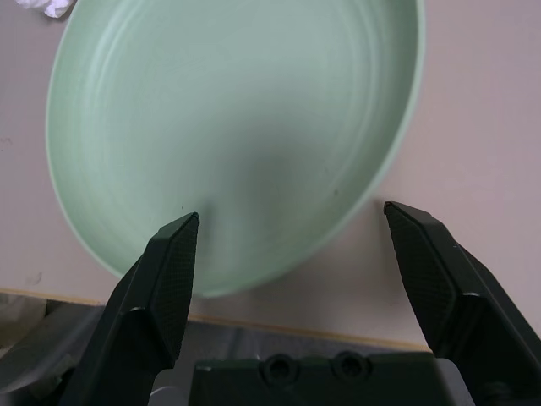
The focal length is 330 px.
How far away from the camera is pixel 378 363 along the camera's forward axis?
6.3cm

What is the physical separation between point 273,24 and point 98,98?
0.385ft

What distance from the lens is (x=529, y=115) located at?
118 millimetres

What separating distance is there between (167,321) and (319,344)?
80mm

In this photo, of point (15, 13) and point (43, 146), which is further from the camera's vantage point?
point (15, 13)

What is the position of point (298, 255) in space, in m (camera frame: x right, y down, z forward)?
(0.014, 0.023, 0.144)

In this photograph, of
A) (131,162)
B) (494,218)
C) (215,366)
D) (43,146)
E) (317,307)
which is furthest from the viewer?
(43,146)

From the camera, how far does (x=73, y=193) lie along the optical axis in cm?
19.1

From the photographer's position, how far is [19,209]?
0.238 metres

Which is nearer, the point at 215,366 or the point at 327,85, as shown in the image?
the point at 215,366

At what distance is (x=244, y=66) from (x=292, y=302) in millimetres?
118

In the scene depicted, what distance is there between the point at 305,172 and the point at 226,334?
89mm

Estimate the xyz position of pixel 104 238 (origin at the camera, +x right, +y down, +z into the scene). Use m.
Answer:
(-0.089, 0.020, 0.182)

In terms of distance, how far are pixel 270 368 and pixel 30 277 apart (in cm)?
22.7

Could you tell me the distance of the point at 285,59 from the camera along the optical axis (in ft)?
0.529

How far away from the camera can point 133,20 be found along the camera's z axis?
204mm

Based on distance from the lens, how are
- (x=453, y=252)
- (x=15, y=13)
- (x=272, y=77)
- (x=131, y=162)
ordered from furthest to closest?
(x=15, y=13) > (x=131, y=162) > (x=272, y=77) > (x=453, y=252)

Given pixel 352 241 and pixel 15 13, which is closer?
pixel 352 241

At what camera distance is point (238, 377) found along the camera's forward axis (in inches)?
2.46

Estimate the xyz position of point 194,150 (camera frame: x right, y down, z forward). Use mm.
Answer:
(-37, -27, 175)

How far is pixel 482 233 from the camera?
0.386ft

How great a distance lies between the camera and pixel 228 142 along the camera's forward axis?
0.167 metres

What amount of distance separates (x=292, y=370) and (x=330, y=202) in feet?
0.292
